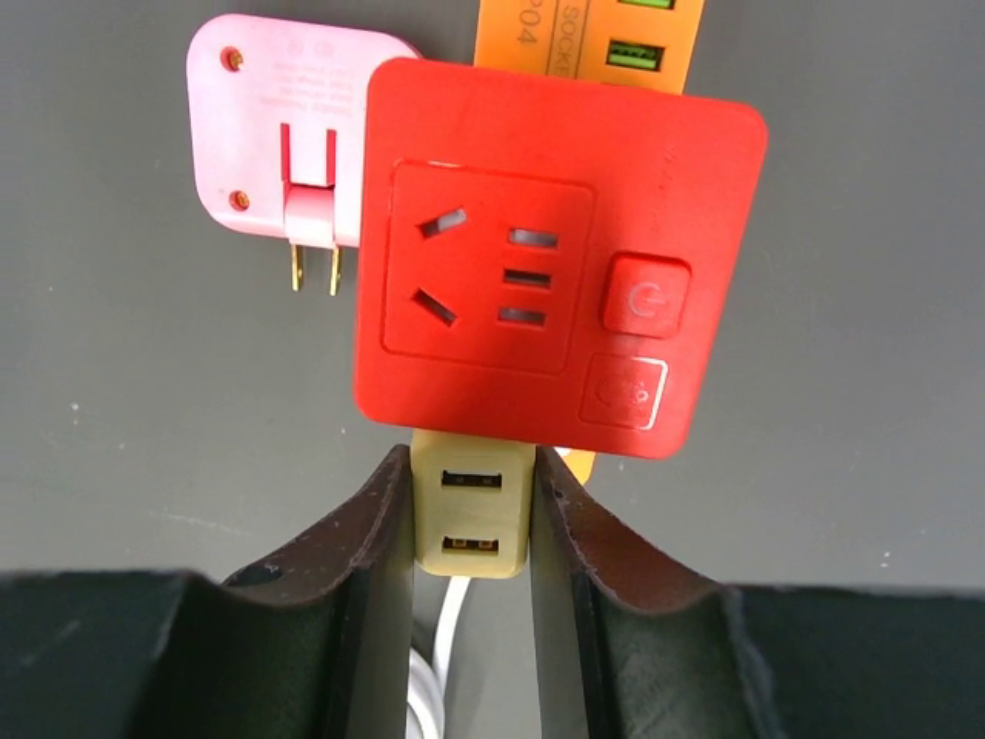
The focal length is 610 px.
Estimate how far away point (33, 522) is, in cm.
23.9
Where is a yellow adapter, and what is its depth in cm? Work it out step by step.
Pixel: (621, 42)
Endpoints: (476, 46), (693, 46)
Size in pixels = 693 − 476 = 217 px
Physical size ≈ 4.5 cm
Distance = focal length × physical size / size in pixels = 610 × 4.5 / 217 = 12.6 cm
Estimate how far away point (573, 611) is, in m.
0.070
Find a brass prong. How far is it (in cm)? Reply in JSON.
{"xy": [296, 250], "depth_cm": 17.9}
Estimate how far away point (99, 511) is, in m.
0.235
